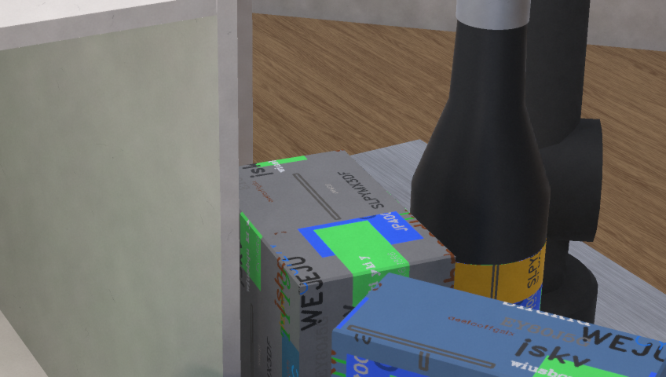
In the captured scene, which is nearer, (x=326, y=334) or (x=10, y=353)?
(x=326, y=334)

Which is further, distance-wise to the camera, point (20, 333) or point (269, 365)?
point (20, 333)

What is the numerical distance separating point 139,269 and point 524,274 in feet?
0.541

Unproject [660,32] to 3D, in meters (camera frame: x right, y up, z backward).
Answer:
(0.848, 0.403, -3.788)

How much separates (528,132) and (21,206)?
0.826ft

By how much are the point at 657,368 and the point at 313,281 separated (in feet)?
0.415

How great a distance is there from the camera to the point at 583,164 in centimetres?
71.9

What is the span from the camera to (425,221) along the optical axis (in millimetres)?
621

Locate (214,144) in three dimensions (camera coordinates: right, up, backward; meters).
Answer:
(-0.039, 0.015, -0.485)

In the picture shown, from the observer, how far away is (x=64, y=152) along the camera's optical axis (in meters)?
0.630

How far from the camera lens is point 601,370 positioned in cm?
40.9

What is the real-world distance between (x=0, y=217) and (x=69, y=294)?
0.323 ft

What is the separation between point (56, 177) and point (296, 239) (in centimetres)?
17.1

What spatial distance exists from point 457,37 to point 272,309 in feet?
0.498

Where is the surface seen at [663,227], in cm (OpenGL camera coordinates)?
(65.3, -7.7, -290.0)

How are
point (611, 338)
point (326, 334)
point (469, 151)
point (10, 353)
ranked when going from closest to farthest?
point (611, 338) → point (326, 334) → point (469, 151) → point (10, 353)

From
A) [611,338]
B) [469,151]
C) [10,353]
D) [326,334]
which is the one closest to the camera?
[611,338]

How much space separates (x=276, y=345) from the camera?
51.9 centimetres

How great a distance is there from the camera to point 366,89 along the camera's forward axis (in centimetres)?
353.1

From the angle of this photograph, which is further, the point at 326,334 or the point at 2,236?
the point at 2,236

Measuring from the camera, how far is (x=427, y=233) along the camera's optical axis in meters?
0.521

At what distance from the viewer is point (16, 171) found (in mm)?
700

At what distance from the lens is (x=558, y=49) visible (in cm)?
71.0
